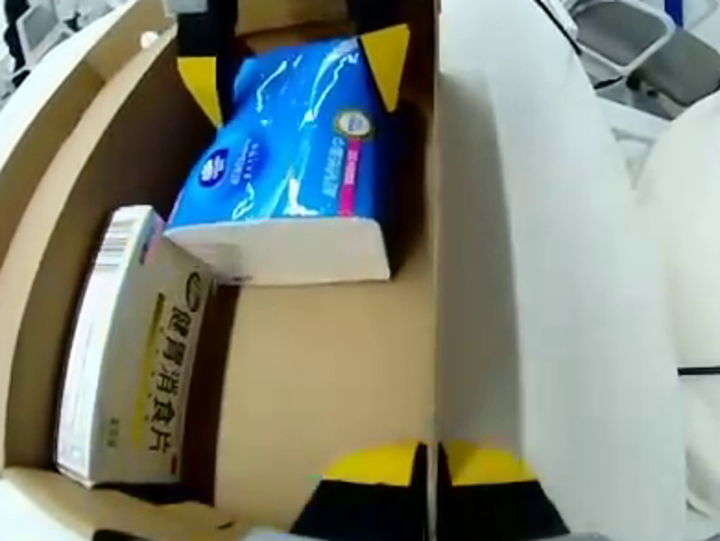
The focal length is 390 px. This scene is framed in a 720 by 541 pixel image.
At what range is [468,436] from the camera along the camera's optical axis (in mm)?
153

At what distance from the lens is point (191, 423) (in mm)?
174

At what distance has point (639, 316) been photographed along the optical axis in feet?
0.516

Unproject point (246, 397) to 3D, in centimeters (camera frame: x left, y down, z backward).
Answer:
(5.6, 6.0, -17.5)

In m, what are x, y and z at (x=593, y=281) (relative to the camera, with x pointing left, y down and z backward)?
(-0.116, 0.005, -0.171)

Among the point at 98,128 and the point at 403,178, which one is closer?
the point at 98,128

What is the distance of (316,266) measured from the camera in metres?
0.179

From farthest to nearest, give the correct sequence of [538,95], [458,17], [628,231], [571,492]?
1. [458,17]
2. [538,95]
3. [628,231]
4. [571,492]

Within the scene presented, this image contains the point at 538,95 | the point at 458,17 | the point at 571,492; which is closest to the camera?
the point at 571,492

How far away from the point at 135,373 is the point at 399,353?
0.387ft

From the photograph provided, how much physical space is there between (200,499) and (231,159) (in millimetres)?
161

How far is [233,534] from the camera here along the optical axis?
0.113m

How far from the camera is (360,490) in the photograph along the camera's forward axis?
0.260ft

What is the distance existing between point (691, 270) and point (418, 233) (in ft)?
0.532

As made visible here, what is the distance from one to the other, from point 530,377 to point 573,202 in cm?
10.4

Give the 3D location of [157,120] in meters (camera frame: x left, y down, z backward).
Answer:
(0.116, -0.082, -0.187)

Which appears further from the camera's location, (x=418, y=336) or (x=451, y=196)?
(x=451, y=196)

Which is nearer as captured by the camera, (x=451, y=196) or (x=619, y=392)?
(x=619, y=392)

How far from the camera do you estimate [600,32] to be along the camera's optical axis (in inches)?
40.23

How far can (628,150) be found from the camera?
0.295 meters

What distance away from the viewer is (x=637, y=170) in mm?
220

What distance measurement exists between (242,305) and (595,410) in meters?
0.179

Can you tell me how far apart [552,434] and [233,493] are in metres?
0.148
